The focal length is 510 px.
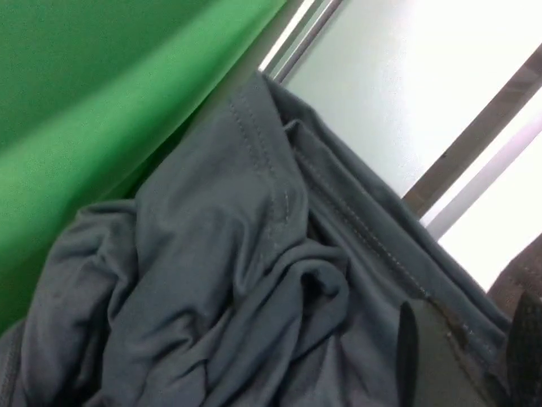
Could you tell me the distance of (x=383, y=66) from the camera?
0.713 ft

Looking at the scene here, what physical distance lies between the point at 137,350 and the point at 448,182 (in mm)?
136

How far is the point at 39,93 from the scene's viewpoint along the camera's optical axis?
20.4cm

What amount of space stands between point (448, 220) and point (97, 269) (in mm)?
144

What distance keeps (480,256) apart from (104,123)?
0.542ft

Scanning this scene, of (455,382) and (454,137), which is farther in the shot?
(454,137)

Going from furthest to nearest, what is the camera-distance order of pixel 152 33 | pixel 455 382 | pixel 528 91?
pixel 152 33 → pixel 528 91 → pixel 455 382

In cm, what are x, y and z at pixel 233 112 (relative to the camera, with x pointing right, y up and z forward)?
(-1.5, 3.7, 20.9)

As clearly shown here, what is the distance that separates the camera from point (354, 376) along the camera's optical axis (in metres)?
0.203

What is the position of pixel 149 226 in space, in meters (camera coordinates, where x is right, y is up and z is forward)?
(-0.046, -0.009, 0.196)

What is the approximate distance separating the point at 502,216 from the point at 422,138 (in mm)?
43

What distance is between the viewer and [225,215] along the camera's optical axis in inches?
7.38

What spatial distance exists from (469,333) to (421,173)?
0.208ft

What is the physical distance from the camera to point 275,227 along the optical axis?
186mm

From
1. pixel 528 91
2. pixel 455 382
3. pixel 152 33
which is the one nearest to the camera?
pixel 455 382

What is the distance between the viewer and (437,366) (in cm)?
8.8

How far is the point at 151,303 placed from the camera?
0.191m

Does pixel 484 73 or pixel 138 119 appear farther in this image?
pixel 138 119

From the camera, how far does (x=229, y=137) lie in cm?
20.6

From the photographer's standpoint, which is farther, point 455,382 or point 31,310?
point 31,310

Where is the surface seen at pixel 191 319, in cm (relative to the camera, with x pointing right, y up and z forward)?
(-3.0, -4.4, 19.3)

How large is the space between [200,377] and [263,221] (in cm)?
6.4

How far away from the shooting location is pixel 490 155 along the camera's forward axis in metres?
0.191
